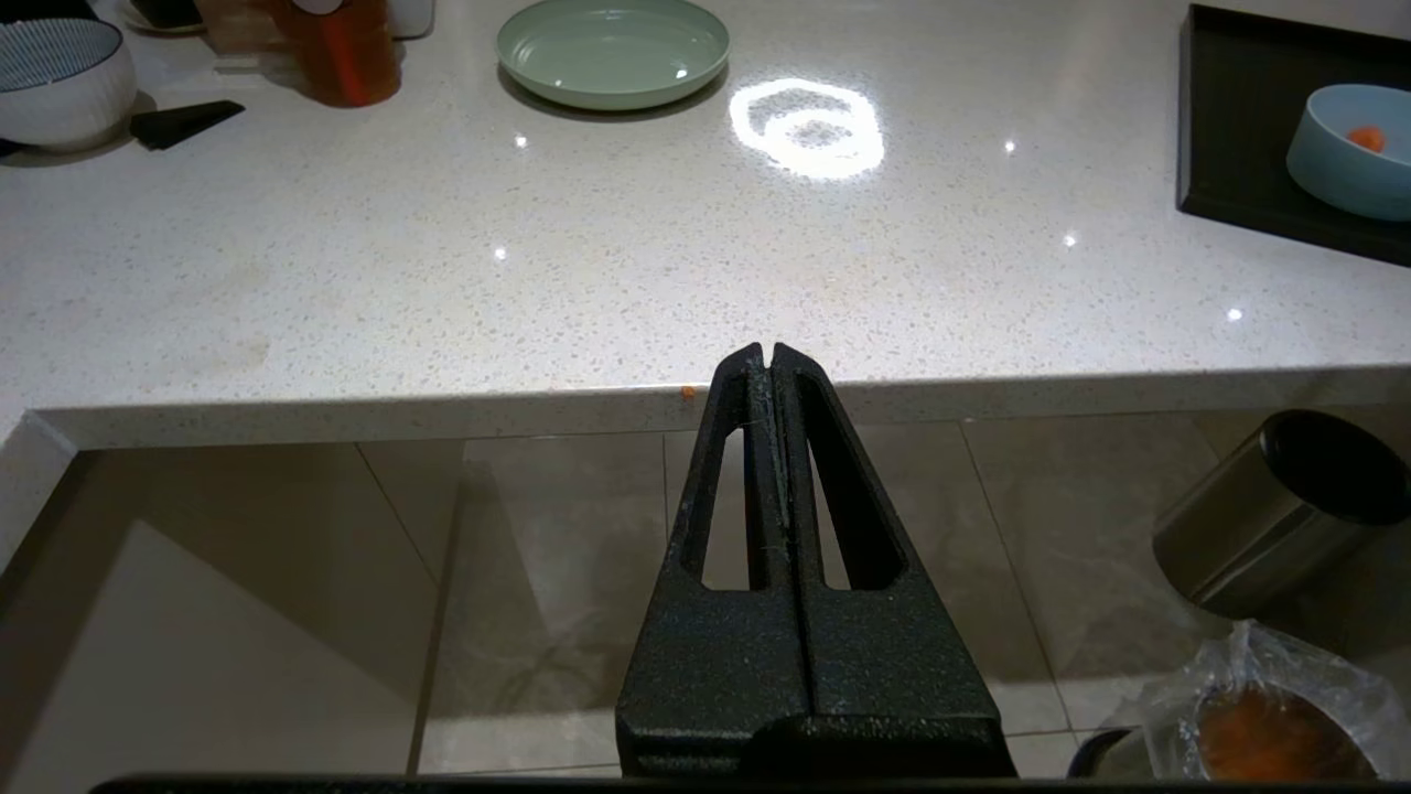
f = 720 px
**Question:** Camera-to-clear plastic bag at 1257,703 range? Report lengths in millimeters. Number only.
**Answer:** 855

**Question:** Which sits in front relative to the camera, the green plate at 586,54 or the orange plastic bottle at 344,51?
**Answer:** orange plastic bottle

